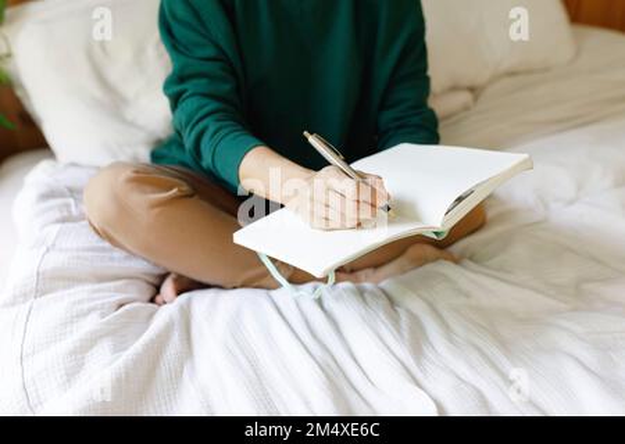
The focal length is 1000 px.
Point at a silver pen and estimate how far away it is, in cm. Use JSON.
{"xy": [336, 158], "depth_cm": 97.2}
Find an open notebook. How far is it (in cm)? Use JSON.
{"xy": [413, 206], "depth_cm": 97.1}
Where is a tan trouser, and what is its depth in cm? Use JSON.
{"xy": [199, 226], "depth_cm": 108.0}
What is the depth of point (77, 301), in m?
1.015
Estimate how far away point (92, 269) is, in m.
1.076
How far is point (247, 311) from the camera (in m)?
1.006
